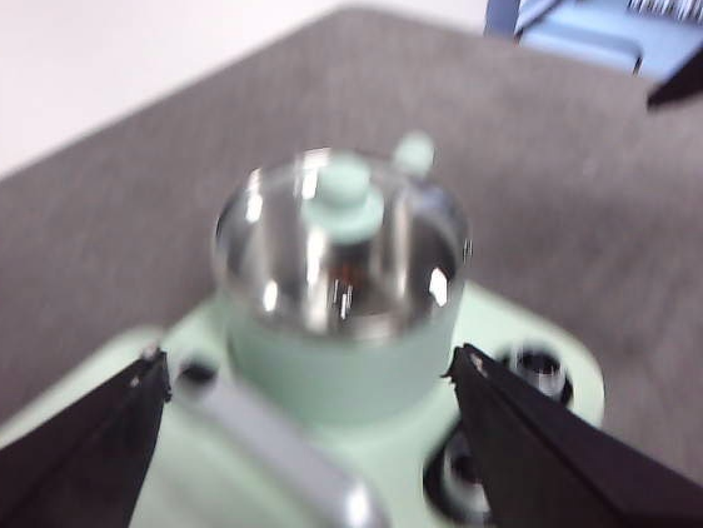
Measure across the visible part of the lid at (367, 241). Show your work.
Physical size ≈ 15.9 cm
Edge pixels: (214, 260), (465, 229)
Size in pixels = √((465 - 214)² + (260 - 229)²) = 253 px
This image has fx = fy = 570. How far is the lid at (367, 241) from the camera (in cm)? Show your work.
Depth = focal length · physical size / size in pixels = 570 · 15.9 / 253 = 35.8 cm
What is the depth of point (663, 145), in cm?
68.1
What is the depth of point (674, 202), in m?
0.598
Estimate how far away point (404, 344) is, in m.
0.310
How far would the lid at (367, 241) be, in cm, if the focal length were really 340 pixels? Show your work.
Depth = focal length · physical size / size in pixels = 340 · 15.9 / 253 = 21.4 cm
